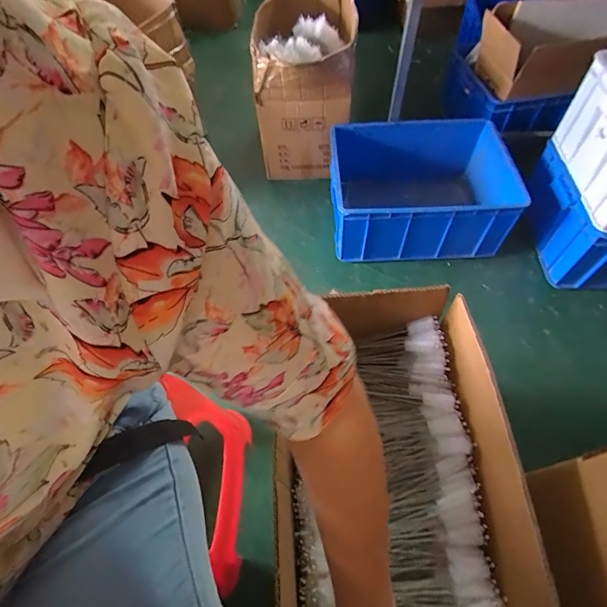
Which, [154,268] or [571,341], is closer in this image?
[154,268]

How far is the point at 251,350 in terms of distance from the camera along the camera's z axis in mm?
212

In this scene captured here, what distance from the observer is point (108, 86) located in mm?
131

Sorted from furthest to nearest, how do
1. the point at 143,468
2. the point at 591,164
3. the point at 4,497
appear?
the point at 591,164, the point at 143,468, the point at 4,497

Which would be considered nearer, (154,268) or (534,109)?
(154,268)

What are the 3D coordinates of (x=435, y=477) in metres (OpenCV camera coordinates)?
(0.207, 0.274, 0.591)

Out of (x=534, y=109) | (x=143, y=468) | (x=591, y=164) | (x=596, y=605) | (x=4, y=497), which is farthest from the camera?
(x=534, y=109)

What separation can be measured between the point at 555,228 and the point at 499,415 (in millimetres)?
847

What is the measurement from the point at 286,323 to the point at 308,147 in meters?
1.234

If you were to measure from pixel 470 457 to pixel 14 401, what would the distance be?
1.979ft

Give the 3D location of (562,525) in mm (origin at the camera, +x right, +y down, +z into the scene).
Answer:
(363, 312, 527)

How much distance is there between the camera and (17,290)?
13.0 centimetres

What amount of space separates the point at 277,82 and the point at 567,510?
3.992ft

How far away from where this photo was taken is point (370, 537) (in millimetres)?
298

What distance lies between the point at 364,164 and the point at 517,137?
0.497 meters

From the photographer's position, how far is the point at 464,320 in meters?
0.600

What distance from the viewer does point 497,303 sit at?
1.132 m

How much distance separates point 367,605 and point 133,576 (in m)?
0.202

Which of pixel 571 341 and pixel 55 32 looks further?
pixel 571 341

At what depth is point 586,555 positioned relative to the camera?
0.483m

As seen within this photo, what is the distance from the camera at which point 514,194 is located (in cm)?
108.6

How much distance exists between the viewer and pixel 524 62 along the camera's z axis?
50.03 inches

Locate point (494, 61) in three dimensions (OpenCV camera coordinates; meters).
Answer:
(0.602, -0.764, 1.185)
